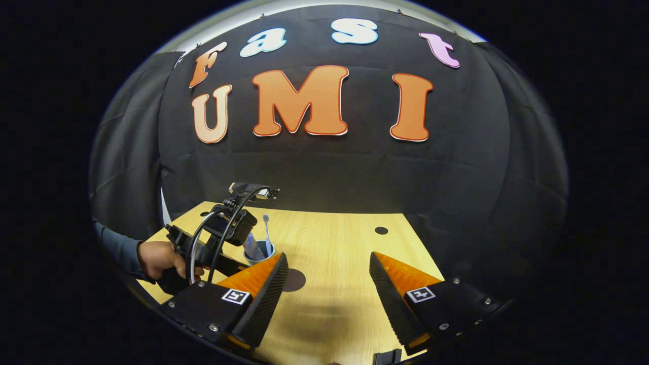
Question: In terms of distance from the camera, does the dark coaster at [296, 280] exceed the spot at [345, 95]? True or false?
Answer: False

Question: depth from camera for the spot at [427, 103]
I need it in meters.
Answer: ~0.440 m

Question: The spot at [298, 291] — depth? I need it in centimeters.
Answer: ~29.2 cm

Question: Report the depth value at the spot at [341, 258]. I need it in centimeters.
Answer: ~41.2 cm

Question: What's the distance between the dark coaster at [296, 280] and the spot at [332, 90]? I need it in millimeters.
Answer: ~669 mm

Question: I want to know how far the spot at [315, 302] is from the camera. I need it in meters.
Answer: ~0.261 m

